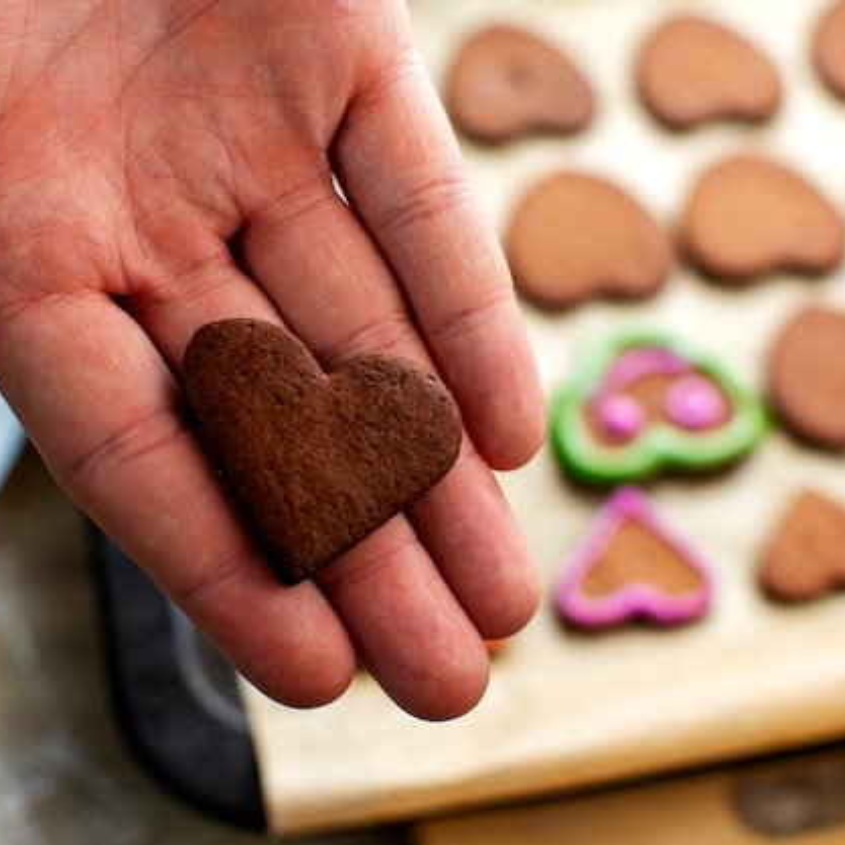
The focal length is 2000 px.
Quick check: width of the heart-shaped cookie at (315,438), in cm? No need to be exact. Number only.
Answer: 5
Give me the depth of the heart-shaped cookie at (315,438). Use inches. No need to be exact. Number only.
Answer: 14
